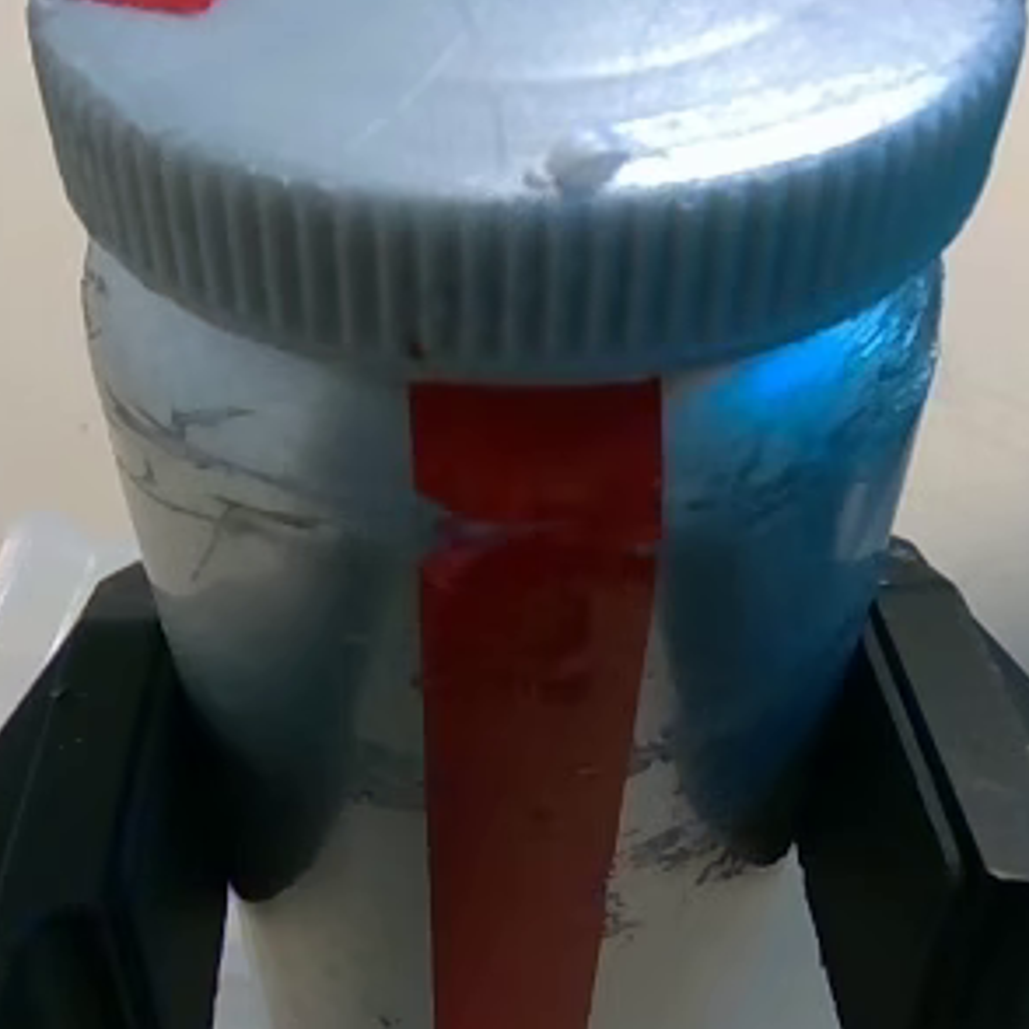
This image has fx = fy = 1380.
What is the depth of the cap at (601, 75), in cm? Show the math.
Physical size ≈ 4.8 cm
Opposite edges: (40, 75), (1013, 75)
Size in pixels = 1013 − 40 = 973 px
Distance from the camera = focal length × physical size ÷ size in pixels = 1380 × 4.8 ÷ 973 = 6.8 cm
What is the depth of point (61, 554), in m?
0.302
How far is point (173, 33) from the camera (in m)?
0.069
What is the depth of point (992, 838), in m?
0.079
